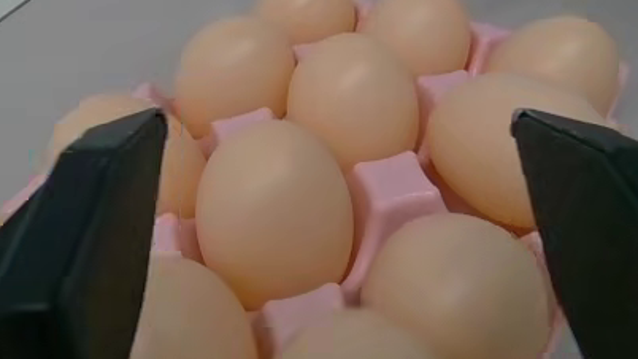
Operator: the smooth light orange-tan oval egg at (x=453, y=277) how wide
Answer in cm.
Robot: Approximately 3.7cm
